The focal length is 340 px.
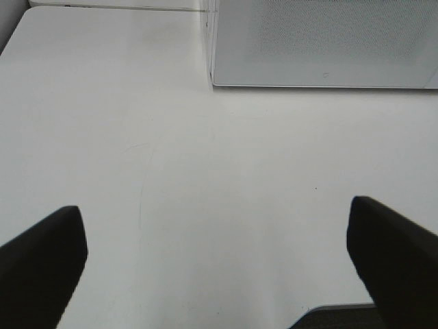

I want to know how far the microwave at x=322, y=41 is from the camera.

about 0.486 m

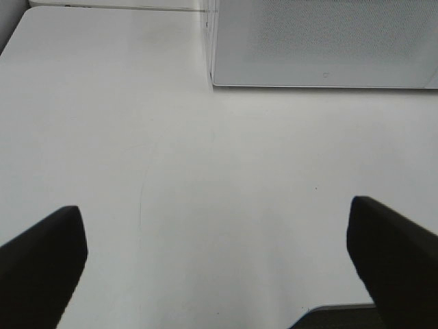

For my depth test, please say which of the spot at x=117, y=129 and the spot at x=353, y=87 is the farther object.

the spot at x=353, y=87

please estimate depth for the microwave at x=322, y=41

about 0.485 m

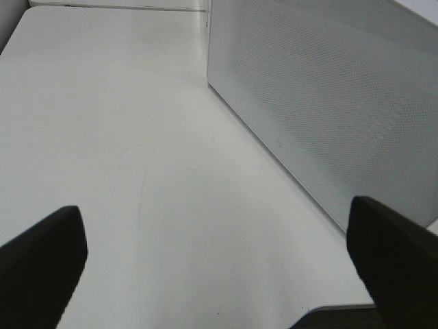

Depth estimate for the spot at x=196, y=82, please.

about 0.557 m

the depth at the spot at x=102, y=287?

about 0.338 m

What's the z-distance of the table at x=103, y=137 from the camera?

about 0.466 m

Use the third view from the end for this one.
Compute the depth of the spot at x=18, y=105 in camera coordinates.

about 0.497 m

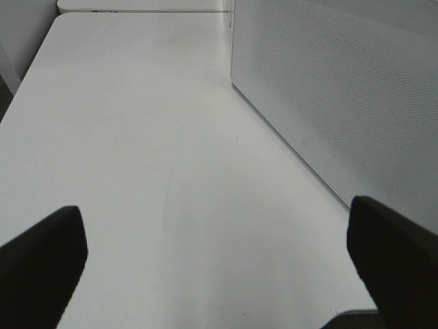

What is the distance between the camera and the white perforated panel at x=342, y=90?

about 0.337 m

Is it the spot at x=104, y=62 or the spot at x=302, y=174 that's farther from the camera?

the spot at x=104, y=62

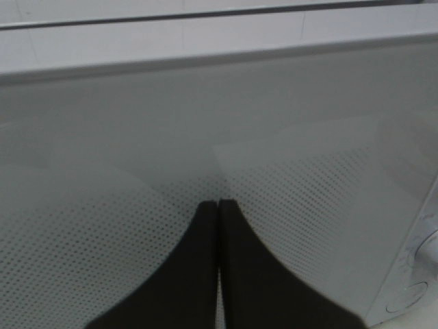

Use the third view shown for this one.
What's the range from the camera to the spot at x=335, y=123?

about 0.336 m

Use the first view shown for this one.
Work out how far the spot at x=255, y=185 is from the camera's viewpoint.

about 0.429 m

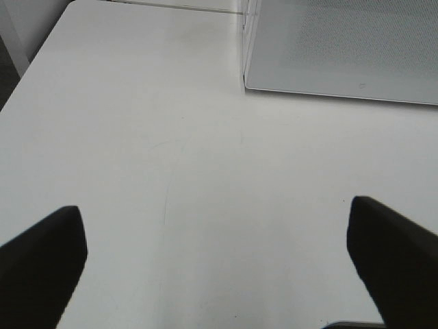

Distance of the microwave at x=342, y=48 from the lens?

about 0.472 m

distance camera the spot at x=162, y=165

about 0.442 m

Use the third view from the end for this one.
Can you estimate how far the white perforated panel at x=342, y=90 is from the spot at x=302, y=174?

about 0.137 m

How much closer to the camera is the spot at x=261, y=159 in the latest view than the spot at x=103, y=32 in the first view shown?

0.173 m

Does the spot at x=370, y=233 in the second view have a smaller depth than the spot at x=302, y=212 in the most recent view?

yes

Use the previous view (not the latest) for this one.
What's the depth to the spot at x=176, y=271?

about 0.076 m

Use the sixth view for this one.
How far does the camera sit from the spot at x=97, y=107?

about 0.502 m

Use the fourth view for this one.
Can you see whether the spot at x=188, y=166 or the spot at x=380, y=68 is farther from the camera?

the spot at x=188, y=166

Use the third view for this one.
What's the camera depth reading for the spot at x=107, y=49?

about 0.599 m

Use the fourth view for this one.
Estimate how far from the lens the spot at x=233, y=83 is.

about 0.543 m

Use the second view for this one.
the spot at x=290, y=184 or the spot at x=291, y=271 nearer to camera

the spot at x=291, y=271

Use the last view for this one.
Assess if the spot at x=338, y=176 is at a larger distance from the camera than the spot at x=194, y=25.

no

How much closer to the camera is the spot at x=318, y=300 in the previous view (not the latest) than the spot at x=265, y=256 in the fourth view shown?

0.305 m

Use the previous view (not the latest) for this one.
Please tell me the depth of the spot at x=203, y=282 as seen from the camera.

about 0.072 m

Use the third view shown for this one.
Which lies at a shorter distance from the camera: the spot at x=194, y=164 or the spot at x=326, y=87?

the spot at x=326, y=87

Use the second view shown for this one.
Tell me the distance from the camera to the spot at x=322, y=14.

about 0.455 m

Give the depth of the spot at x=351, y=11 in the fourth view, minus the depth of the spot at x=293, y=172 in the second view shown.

-0.151 m

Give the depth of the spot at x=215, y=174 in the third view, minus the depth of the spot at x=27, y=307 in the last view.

0.350 m

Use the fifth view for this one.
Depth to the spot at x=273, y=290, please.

about 0.068 m

